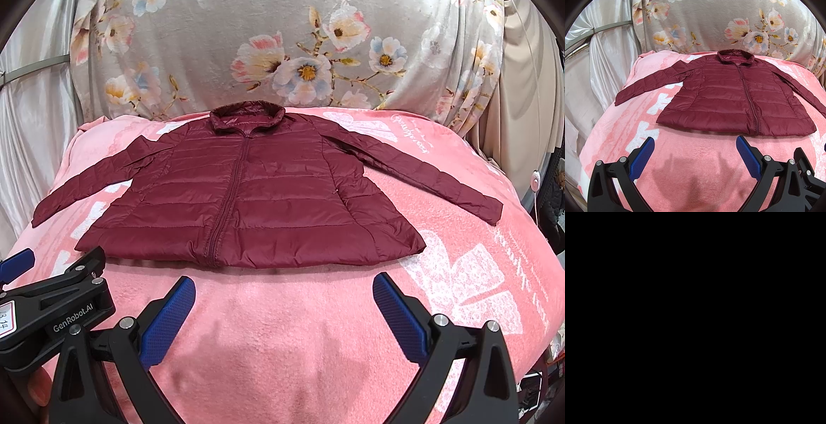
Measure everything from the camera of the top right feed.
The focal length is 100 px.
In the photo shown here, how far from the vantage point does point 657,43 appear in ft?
2.077

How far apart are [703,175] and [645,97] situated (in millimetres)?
386

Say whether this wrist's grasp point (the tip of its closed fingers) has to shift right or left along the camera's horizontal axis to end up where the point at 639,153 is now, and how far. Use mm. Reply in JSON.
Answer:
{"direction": "left", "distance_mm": 51}

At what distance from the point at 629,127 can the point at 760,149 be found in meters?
0.399

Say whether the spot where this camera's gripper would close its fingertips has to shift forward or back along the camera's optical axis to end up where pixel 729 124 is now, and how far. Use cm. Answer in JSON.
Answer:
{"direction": "forward", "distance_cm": 9.3}

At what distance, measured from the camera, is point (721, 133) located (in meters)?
0.244

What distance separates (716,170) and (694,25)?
2.482 feet

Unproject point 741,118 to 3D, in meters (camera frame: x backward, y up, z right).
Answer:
(-0.229, -0.022, 0.111)

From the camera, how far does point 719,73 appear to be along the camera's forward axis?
1.449ft

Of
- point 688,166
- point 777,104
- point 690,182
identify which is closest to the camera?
point 690,182

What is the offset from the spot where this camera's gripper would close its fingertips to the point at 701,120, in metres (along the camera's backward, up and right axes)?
(-0.116, 0.008, 0.015)

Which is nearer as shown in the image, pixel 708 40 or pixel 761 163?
pixel 761 163

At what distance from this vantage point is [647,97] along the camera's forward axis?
1.322ft

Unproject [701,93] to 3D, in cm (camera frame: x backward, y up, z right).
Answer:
(-34.3, 5.3, 1.9)

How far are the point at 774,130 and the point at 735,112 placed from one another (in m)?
0.117

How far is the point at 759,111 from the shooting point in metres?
0.239

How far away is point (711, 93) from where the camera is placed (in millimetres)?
333

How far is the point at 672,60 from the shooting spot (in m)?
0.584

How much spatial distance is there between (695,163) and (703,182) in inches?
1.97

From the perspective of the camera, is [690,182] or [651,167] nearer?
[690,182]

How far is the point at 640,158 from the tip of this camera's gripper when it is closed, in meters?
0.076

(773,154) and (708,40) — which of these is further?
(708,40)

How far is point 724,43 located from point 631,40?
2.232 feet

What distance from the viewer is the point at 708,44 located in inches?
24.50

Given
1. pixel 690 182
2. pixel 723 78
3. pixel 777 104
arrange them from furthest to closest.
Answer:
pixel 723 78
pixel 777 104
pixel 690 182

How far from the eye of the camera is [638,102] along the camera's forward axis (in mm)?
385

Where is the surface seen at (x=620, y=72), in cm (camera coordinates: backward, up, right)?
(-49.8, 24.6, -50.1)
